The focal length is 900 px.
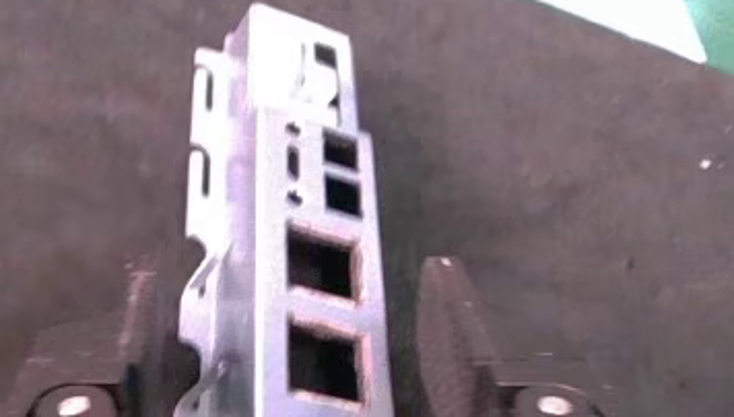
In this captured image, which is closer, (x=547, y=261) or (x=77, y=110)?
(x=77, y=110)

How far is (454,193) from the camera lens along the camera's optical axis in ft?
0.776

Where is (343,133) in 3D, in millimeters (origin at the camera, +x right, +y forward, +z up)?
(-5, 183, 15)

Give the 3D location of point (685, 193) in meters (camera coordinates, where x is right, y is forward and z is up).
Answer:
(0.099, 0.300, 0.004)

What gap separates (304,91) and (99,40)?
48mm

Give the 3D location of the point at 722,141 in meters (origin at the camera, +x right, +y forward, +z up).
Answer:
(0.121, 0.332, 0.022)

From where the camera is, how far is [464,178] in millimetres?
241

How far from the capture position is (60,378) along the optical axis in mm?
115

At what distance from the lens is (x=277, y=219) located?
16.0 centimetres

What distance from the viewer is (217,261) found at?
0.543 ft

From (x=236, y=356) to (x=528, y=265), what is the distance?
11.1 centimetres

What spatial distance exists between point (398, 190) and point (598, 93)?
10.5 centimetres

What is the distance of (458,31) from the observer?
0.903 ft

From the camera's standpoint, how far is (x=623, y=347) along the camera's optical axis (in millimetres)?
243

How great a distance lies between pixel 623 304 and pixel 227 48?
5.02 inches

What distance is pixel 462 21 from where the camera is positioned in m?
0.279

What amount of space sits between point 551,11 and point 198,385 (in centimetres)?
20.5

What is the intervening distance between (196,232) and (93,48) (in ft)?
0.158

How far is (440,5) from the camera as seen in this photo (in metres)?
0.278
